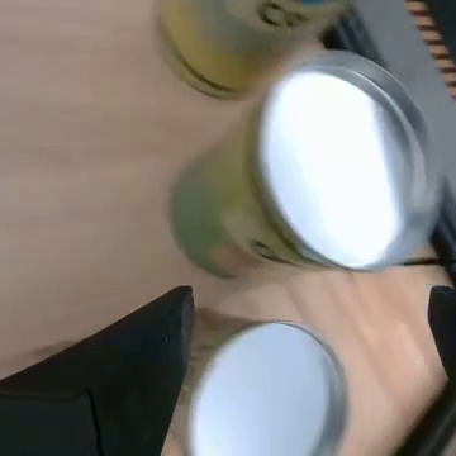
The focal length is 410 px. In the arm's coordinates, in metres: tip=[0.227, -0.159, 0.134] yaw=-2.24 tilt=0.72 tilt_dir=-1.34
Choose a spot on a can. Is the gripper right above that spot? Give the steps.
Can: at (309, 194)
Going straight down, the gripper lands at: (197, 302)
Error right in the picture ~ 0.002 m
Error up in the picture ~ 0.031 m
Picture right, in the arm's axes = (cos(yaw), sin(yaw)) = (cos(-2.24), sin(-2.24)) = (-0.620, -0.784)
Picture up, in the arm's axes = (-sin(yaw), cos(yaw)) = (0.784, -0.620)
Move = error right * picture right + error up * picture up = 0.002 * (-0.620, -0.784) + 0.031 * (0.784, -0.620) = (0.023, -0.021) m
New position = tip + move = (0.227, -0.159) + (0.023, -0.021) = (0.250, -0.180) m
Length of the move = sqrt(0.023**2 + (-0.021)**2) = 0.031 m
Lined up (within 0.02 m)? 0.031 >= 0.02, so no
